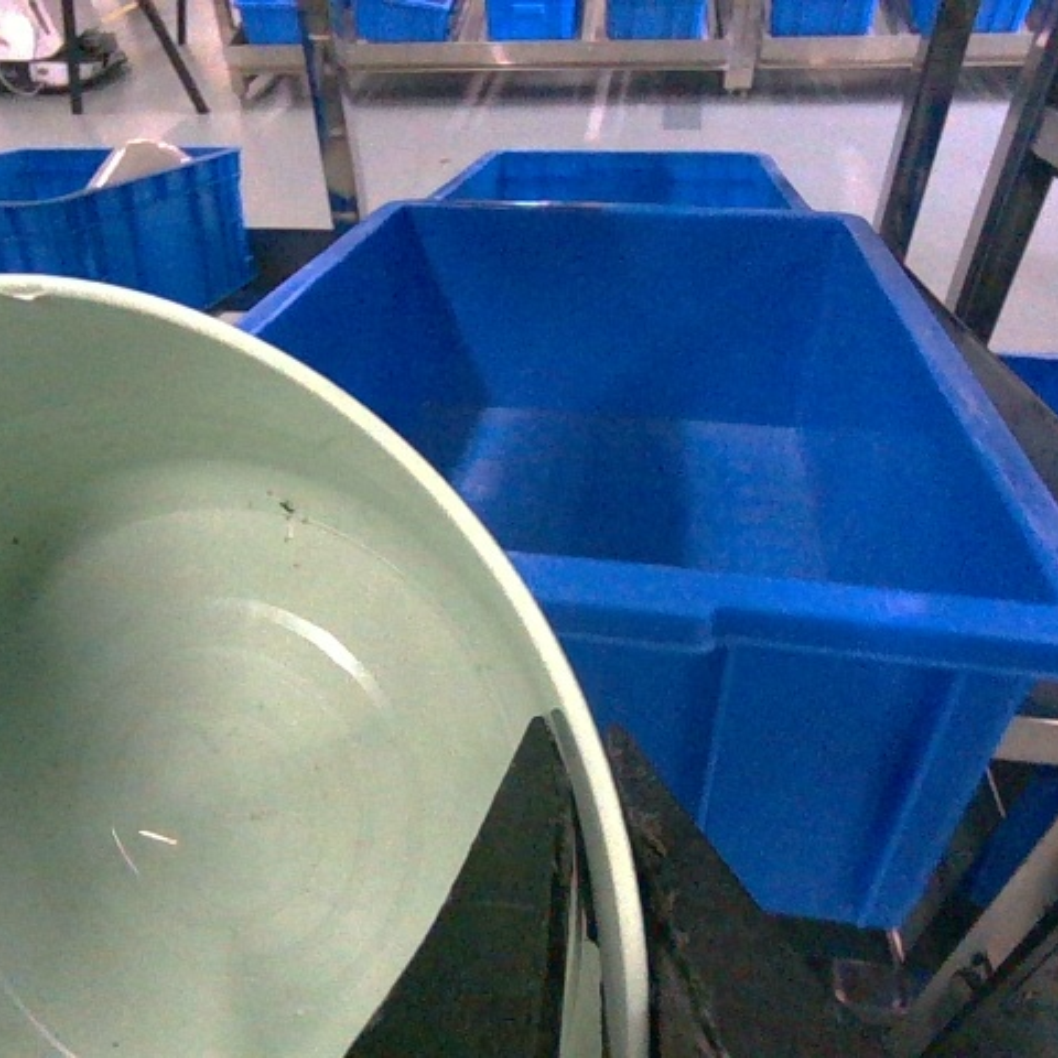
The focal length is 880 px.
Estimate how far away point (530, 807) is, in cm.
7.9
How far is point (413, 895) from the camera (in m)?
0.108
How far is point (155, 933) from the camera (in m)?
0.115
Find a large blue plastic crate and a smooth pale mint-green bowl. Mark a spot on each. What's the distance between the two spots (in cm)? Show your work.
Large blue plastic crate: pixel (657, 177), depth ~ 102.7 cm
Smooth pale mint-green bowl: pixel (162, 677), depth ~ 11.7 cm
Offset in the image plane ~ 50.6 cm
Depth offset = 102.7 - 11.7 = 91.0 cm
Total distance = sqrt(offset in the image plane**2 + depth offset**2) = sqrt(50.6**2 + 91.0**2) = 104.1 cm
